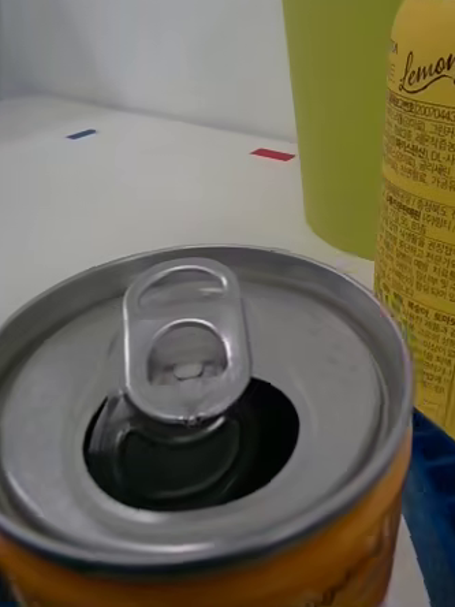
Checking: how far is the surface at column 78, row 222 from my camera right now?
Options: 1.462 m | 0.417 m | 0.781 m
0.417 m
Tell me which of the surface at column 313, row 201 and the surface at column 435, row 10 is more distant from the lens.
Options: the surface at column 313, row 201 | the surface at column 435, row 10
the surface at column 313, row 201
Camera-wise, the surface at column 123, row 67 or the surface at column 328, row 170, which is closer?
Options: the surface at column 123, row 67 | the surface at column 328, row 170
the surface at column 328, row 170
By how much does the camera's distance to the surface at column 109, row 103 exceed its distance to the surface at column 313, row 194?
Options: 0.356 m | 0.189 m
0.356 m
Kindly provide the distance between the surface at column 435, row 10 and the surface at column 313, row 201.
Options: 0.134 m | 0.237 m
0.237 m
